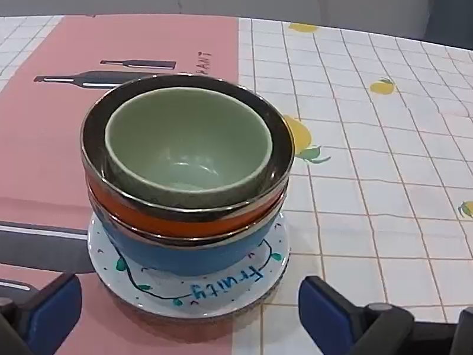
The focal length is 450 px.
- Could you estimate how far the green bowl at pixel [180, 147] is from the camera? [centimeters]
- 25.2 centimeters
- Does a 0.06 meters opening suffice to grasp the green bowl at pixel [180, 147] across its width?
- no
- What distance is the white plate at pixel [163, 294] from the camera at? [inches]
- 10.5 inches
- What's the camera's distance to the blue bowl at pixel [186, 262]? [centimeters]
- 24.5 centimeters
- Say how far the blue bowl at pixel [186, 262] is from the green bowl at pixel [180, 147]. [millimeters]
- 65 millimeters
